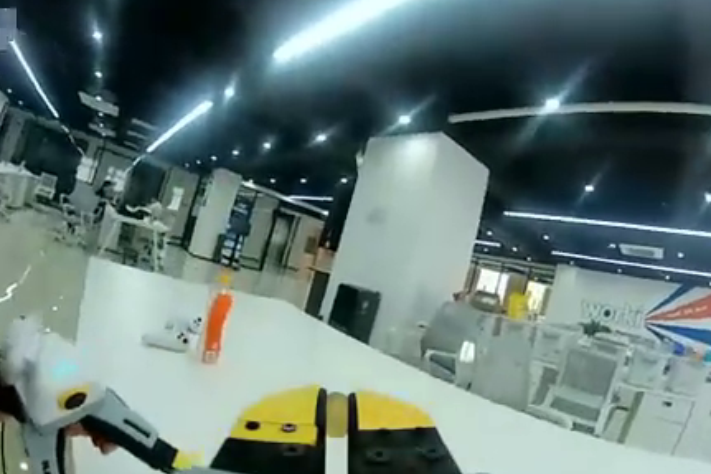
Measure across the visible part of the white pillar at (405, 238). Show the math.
True size ≈ 140.7 cm
Opposite edges: (346, 222), (470, 257)
Size in the image = √((470 - 346)² + (257 - 222)²) = 129 px
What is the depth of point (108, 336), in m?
0.698
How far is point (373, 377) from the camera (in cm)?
106.7
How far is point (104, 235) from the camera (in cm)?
484.5
